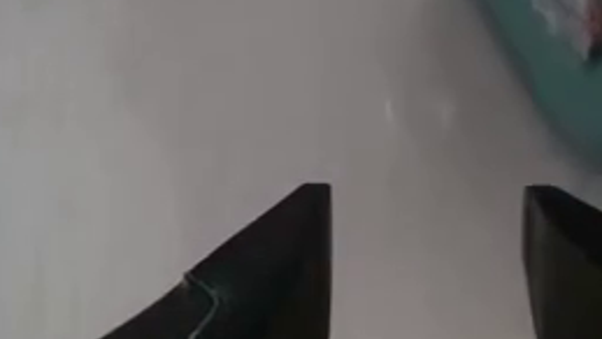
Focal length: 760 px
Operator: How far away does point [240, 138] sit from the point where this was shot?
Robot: Point [240, 138] sits about 0.271 m away.
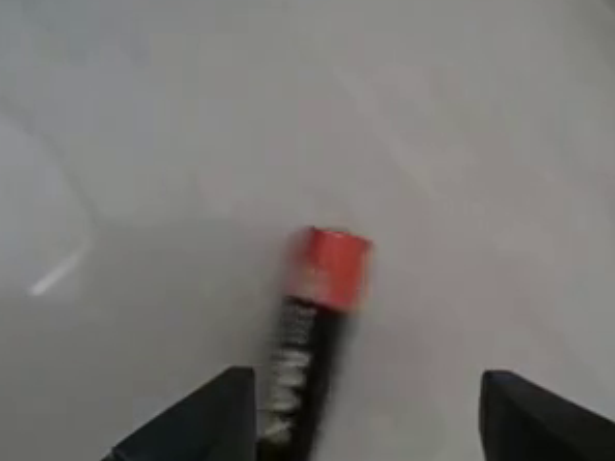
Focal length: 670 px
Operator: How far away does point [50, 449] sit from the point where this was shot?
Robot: Point [50, 449] sits about 0.135 m away.
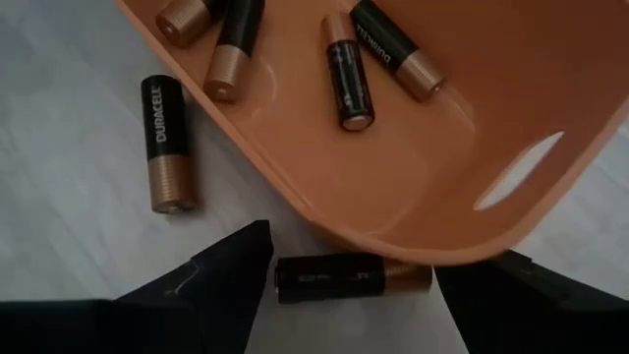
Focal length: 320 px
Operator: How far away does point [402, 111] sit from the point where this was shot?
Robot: Point [402, 111] sits about 0.122 m away.
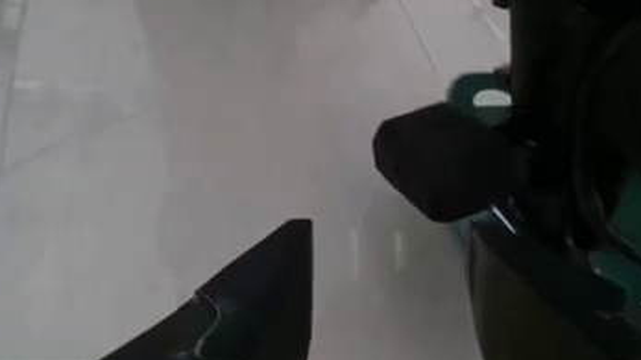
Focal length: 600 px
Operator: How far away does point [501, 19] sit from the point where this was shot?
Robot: Point [501, 19] sits about 0.513 m away.
